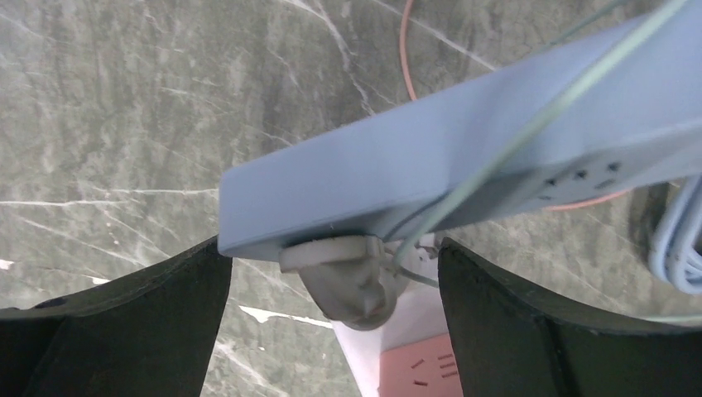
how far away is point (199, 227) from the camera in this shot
24.0 cm
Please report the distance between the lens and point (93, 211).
24.5 cm
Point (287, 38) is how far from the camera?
21.3 cm
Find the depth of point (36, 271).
25.8 cm
